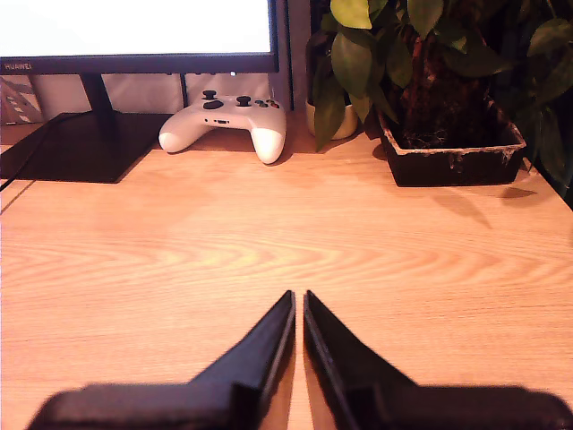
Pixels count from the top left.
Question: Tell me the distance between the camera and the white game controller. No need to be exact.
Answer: about 48 cm

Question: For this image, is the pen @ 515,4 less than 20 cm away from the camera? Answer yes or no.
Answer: not in this picture

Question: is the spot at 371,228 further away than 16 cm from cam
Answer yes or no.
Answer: yes

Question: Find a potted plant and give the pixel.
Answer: 448,152

